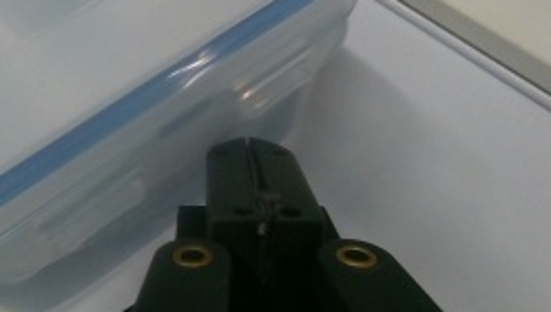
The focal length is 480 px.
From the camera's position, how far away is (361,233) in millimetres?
146

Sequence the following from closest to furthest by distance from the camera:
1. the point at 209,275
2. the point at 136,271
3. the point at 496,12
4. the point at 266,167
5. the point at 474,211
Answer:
the point at 209,275 → the point at 266,167 → the point at 136,271 → the point at 474,211 → the point at 496,12

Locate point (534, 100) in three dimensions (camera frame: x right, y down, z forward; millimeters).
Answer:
(85, -18, 176)

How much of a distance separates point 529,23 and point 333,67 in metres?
0.066

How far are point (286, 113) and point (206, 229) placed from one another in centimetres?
8.8

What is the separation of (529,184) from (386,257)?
10.4 cm

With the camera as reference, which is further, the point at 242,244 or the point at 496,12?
the point at 496,12

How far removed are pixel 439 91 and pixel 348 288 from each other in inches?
4.87

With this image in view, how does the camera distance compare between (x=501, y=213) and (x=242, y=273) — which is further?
(x=501, y=213)

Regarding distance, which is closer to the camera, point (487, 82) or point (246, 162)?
point (246, 162)

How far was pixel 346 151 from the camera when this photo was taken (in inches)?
6.29

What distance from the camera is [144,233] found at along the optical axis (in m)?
0.126

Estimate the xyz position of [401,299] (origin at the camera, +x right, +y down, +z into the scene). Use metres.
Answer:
(0.016, 0.019, 0.066)

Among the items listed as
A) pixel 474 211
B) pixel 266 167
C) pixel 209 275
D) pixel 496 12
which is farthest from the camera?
pixel 496 12

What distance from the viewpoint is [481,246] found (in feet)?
0.485

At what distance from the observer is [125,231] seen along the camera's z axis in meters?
0.123

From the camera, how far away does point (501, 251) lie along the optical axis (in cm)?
14.8

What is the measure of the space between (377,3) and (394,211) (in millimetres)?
88

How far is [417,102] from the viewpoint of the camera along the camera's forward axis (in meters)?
0.172

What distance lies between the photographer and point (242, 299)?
79 millimetres

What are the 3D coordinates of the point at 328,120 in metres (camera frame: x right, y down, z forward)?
(0.017, -0.012, 0.165)

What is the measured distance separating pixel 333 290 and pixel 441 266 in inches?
3.36

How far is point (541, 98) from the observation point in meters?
0.174
